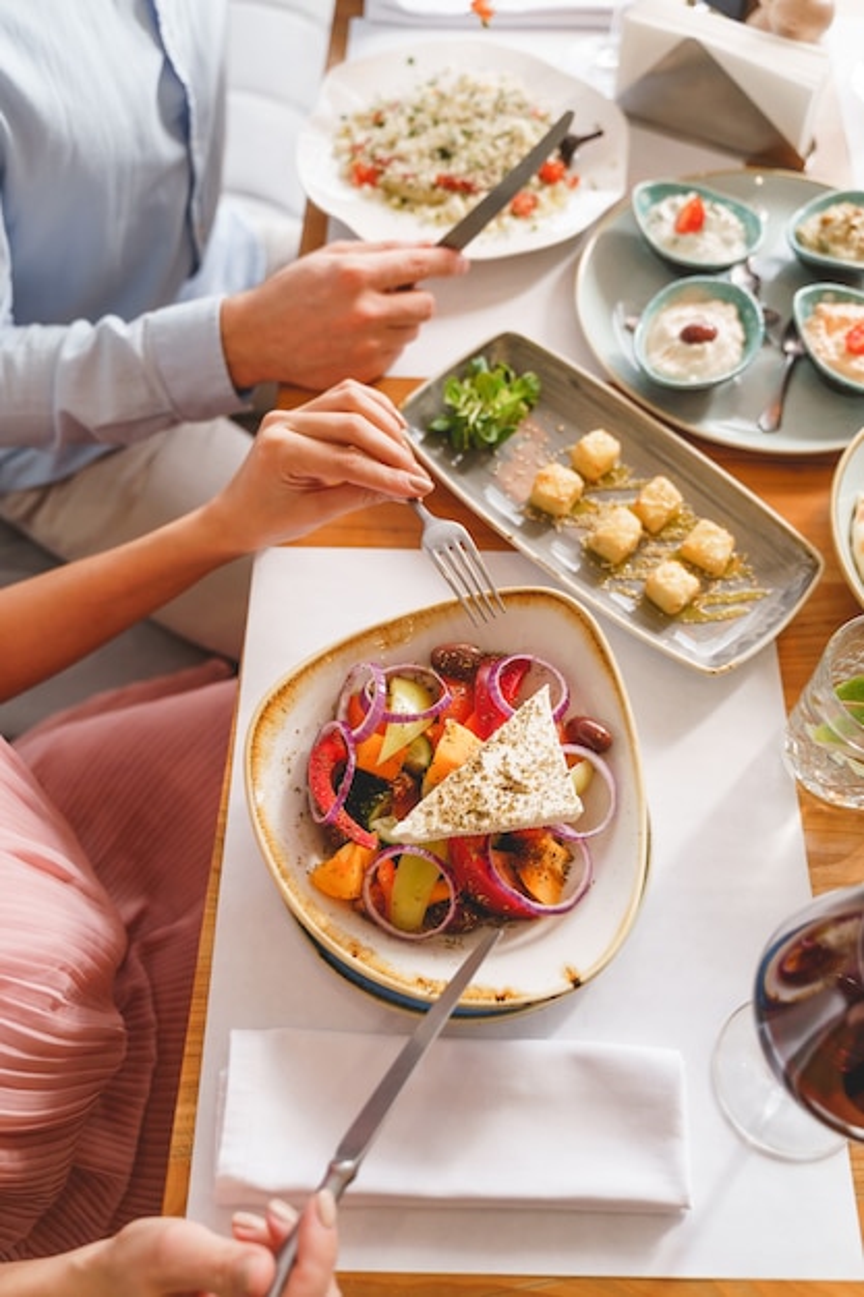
Query: Tell which is farther away: the knife at column 506, row 189 or the greek salad bowl at column 436, row 952.
Result: knife
Query: Tell which is farther away: the white plate with rice salad at column 456, row 146 or the white folded napkin at column 461, row 1123.
Result: white plate with rice salad
Query: Tell which is farther away: the feta cheese slice or the rectangular ceramic plate at column 643, row 463.
Result: rectangular ceramic plate
Query: Tell me how long the white folded napkin at column 461, row 1123 is, end to end. Answer in metres. Number only.
Result: 0.235
Query: Estimate the actual length of the white plate with rice salad at column 456, row 146. Answer in metres. Number only.
Result: 0.230
Query: What's the spatial distance between the white folded napkin at column 461, row 1123 and the white plate with rice salad at column 456, row 146, in metres? Number only.
Result: 0.694
Query: With the gripper opened to 0.3 meters, will the greek salad bowl at column 436, row 952 fit between the fingers?
Result: Yep.
